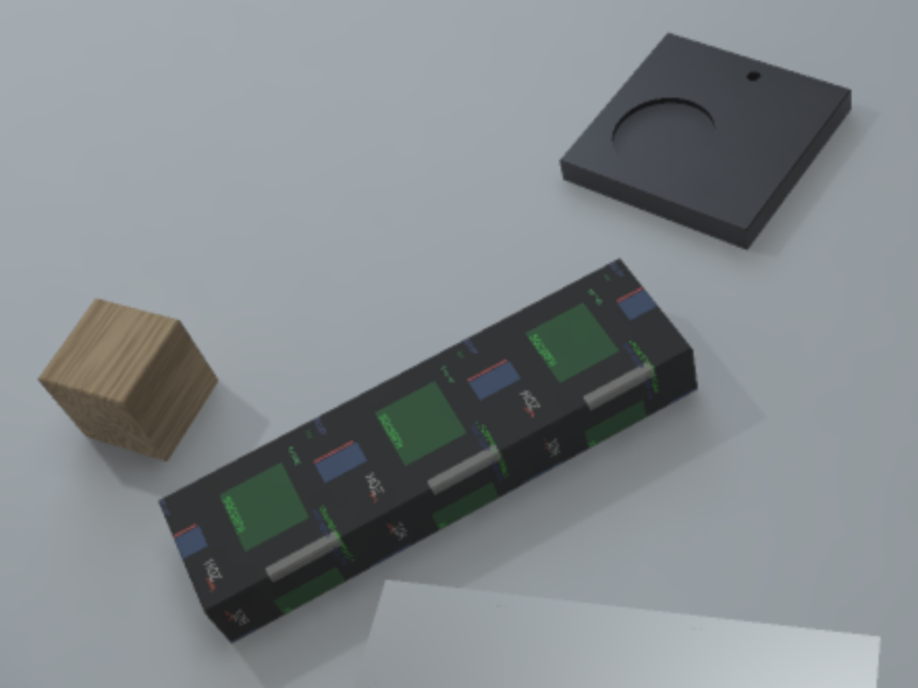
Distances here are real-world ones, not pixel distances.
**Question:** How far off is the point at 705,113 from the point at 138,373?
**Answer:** ~0.253 m.

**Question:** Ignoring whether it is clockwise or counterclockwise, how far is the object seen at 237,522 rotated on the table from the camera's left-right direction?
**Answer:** ~26°.

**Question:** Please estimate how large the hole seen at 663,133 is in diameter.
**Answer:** ~0.043 m.

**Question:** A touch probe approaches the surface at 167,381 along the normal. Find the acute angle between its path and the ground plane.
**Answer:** ~0°.

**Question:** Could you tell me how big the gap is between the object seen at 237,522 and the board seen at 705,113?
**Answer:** ~0.042 m.

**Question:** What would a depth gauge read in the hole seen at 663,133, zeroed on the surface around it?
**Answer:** ~0.003 m.

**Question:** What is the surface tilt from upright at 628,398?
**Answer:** ~1°.

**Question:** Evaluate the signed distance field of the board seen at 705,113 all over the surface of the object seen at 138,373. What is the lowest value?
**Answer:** ~0.165 m.

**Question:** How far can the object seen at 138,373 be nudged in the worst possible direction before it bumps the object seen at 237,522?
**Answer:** ~0.035 m.

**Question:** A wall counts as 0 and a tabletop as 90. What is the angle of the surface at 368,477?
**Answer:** ~90°.

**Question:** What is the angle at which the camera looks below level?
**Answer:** ~50°.

